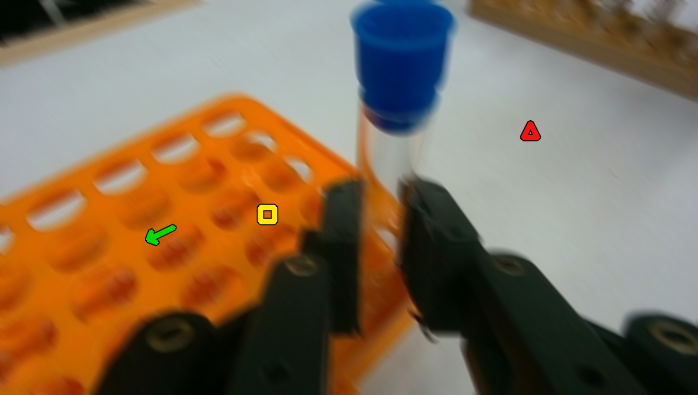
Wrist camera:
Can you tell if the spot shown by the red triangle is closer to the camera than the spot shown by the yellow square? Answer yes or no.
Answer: no
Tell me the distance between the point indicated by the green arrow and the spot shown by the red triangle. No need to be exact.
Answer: 21cm
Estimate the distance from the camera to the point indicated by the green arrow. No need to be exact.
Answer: 12cm
